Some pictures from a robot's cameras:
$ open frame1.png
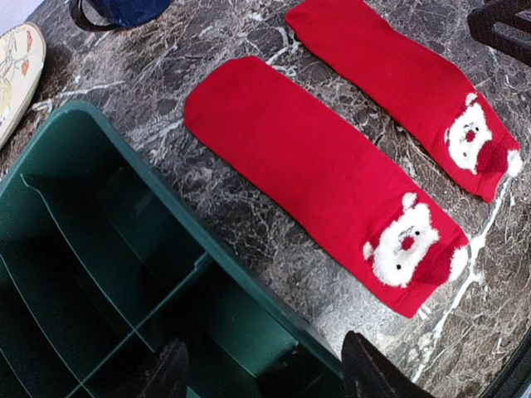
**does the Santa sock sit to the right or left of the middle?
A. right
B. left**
A

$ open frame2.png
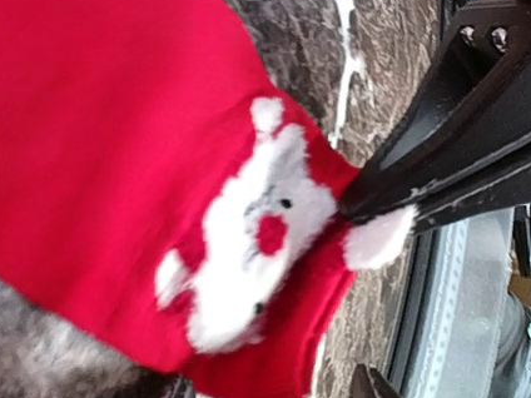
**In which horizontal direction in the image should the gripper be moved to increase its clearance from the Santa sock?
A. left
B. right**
B

